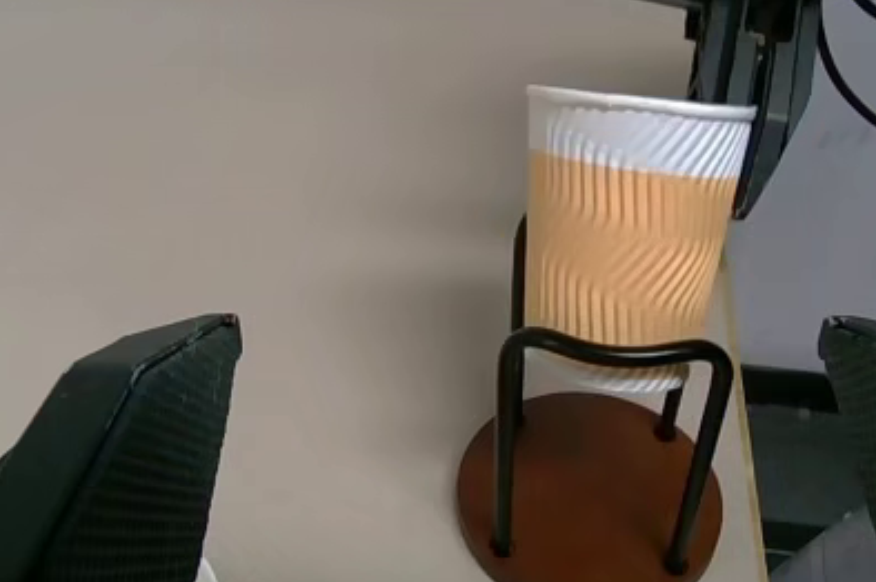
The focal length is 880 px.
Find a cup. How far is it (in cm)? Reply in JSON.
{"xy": [634, 174], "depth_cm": 24.6}
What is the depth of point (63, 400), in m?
0.07
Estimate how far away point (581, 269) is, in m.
0.27
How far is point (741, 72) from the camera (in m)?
0.28
